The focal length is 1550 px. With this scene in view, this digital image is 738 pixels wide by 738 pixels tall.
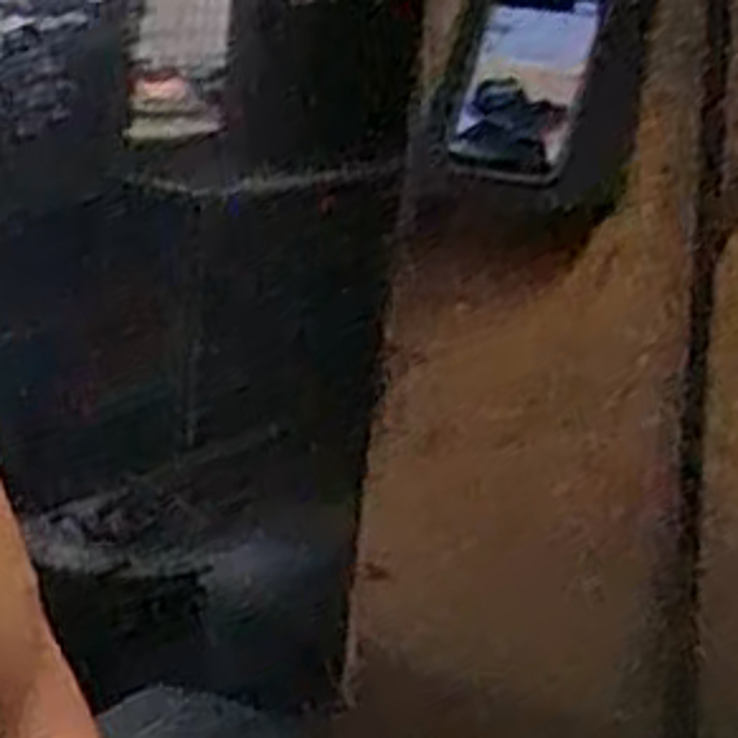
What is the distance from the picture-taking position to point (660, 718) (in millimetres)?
1043

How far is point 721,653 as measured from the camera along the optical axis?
101.5cm

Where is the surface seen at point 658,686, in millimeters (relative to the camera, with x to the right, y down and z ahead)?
(194, 213, 1047)

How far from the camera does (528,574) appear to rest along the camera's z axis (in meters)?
1.160

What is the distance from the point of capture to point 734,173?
967 mm

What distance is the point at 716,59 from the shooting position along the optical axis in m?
0.945

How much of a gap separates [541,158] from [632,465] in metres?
0.213

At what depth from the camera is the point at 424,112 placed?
103.0 centimetres

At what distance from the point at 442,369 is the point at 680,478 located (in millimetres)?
175

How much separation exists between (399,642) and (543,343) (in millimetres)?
320

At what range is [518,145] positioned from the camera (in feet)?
3.145

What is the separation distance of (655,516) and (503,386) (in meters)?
0.134

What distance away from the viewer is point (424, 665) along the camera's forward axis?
121.6cm

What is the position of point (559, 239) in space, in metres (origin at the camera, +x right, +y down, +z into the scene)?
(0.122, -0.082, 1.026)

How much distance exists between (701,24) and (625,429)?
25.0 centimetres

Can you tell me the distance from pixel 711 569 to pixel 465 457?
17.9 cm

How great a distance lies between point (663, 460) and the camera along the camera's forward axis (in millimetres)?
1021

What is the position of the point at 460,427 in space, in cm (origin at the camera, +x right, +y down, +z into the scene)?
(6.2, 4.0, 107.6)
